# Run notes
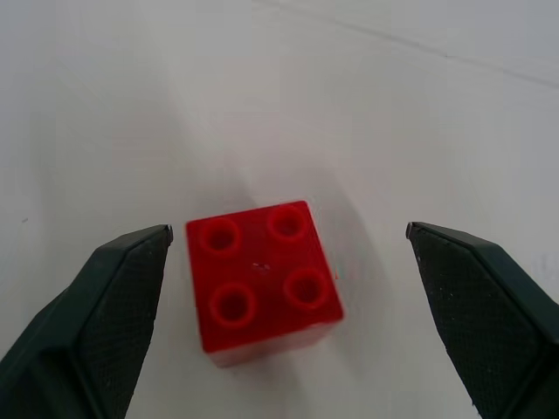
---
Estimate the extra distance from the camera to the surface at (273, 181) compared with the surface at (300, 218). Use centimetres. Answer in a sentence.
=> It's 4.3 centimeters deeper.
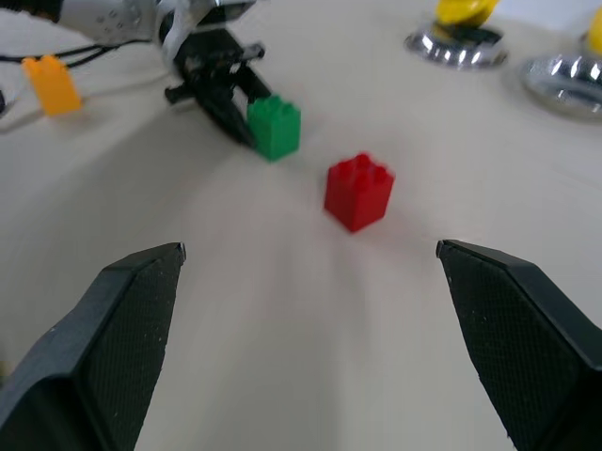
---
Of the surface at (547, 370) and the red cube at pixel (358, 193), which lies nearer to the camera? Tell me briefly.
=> The surface at (547, 370), I think.
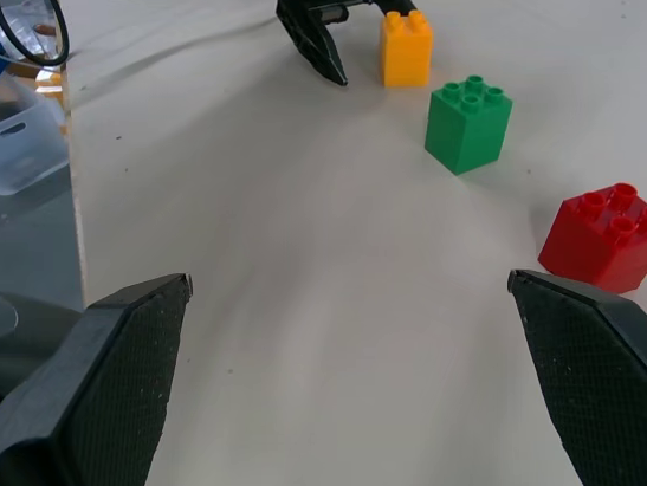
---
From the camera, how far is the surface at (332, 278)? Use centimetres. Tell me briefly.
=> Somewhere near 21.8 centimeters.
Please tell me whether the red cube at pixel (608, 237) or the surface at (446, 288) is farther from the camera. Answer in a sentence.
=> It's the surface at (446, 288).
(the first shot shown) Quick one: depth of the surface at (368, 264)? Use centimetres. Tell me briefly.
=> Maybe 12.1 centimeters.
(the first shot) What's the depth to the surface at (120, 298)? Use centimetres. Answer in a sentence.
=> It's 6.8 centimeters away.
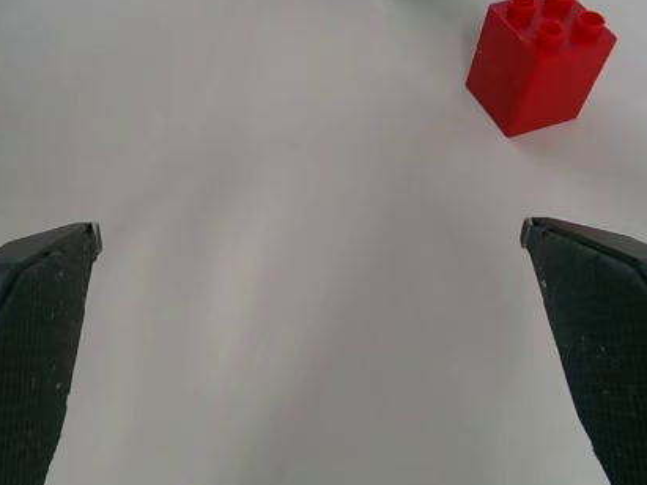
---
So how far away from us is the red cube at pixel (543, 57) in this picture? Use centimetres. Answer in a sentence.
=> That's 20.3 centimeters.
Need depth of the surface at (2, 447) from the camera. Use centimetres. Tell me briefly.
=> Roughly 6.6 centimeters.
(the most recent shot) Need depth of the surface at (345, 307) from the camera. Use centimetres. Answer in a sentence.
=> The camera is 18.6 centimeters from the surface at (345, 307).
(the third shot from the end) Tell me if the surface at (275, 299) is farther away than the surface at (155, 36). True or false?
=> false
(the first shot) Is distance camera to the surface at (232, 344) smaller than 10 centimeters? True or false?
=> true
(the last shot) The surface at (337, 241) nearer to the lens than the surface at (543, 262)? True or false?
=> false
